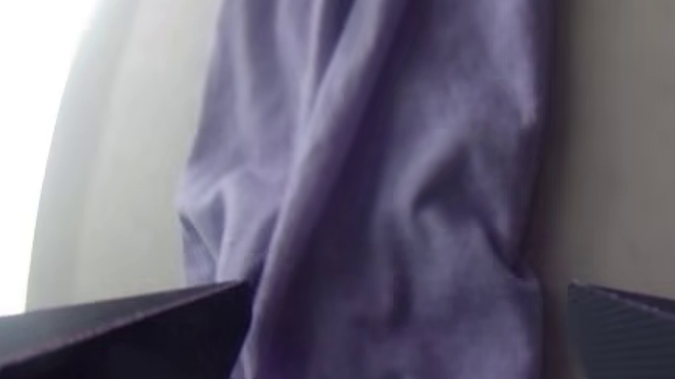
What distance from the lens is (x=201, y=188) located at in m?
0.27

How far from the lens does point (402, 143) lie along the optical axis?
0.19 meters

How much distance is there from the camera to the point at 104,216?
0.35 meters

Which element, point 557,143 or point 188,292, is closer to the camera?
point 188,292

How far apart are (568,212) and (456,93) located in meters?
0.06

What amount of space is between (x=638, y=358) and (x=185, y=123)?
0.28 metres

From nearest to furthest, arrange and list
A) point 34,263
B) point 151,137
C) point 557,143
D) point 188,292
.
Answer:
point 188,292 < point 557,143 < point 151,137 < point 34,263

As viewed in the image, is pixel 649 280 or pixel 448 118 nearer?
pixel 649 280

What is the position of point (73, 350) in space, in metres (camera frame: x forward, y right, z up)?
(0.058, -0.033, -0.020)

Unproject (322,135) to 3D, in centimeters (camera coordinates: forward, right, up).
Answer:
(19.6, -0.6, 2.0)

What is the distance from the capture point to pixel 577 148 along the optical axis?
165mm

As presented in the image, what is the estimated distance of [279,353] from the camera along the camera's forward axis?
0.19 m

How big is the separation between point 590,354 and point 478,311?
2.81 inches

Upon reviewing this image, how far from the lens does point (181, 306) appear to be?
0.276 ft

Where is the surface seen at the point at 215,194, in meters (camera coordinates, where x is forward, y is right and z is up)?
(0.253, -0.059, -0.003)

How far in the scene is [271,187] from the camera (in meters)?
0.23

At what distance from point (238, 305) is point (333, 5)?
15.6 centimetres

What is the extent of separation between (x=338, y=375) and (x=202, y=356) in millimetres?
106

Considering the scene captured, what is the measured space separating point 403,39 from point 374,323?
0.11m

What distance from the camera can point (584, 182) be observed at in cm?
16.2

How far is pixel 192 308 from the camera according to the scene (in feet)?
0.29

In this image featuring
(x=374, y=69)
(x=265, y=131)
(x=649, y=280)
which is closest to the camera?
(x=649, y=280)

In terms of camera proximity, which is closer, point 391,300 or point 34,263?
point 391,300
